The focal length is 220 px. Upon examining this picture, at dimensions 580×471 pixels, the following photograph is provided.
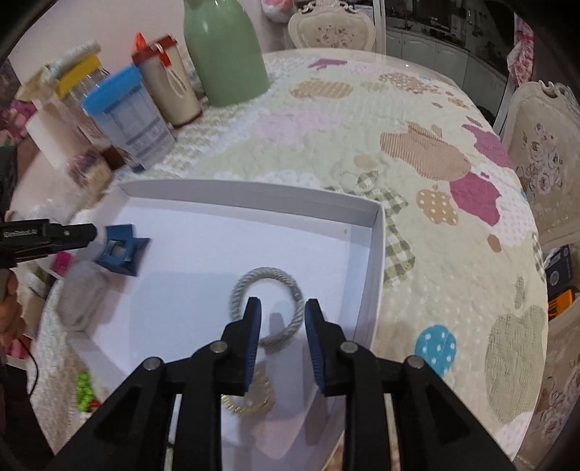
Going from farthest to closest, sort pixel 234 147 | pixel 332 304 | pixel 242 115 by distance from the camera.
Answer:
pixel 242 115 → pixel 234 147 → pixel 332 304

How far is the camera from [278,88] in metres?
0.355

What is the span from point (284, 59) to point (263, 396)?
0.741 metres

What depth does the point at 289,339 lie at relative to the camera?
14.8cm

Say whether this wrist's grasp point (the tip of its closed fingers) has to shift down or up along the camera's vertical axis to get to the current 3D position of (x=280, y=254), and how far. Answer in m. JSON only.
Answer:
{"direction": "up", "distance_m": 0.031}

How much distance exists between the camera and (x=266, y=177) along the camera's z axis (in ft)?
0.760

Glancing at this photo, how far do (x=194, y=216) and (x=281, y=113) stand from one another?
0.210 meters

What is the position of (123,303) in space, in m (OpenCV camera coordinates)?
(-0.166, 0.059, 0.189)

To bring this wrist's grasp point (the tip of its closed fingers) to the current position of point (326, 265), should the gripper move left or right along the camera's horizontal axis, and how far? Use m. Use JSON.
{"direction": "right", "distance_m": 0.035}

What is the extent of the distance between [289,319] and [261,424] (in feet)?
0.277

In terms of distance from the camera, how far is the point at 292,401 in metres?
0.127

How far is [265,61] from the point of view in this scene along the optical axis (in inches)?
19.43

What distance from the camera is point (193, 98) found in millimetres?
320

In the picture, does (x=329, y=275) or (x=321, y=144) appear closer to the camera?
(x=329, y=275)

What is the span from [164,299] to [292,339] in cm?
12.2

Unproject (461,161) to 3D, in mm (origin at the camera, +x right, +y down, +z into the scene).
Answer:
(235, -112, 198)

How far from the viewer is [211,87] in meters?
0.320

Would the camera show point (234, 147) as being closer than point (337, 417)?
No

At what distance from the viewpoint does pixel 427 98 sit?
28.0 centimetres

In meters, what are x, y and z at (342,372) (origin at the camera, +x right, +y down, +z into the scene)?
(0.022, 0.045, 0.068)

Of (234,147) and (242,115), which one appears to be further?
(242,115)

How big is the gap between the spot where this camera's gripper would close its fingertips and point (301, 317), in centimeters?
2.8

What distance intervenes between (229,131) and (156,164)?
0.429ft

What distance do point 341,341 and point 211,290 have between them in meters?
0.126

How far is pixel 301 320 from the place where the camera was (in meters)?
0.150

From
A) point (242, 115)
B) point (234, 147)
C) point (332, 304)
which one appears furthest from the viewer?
point (242, 115)

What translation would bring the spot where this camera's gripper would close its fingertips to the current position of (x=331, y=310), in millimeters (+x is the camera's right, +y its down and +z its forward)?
(36, 9, 24)
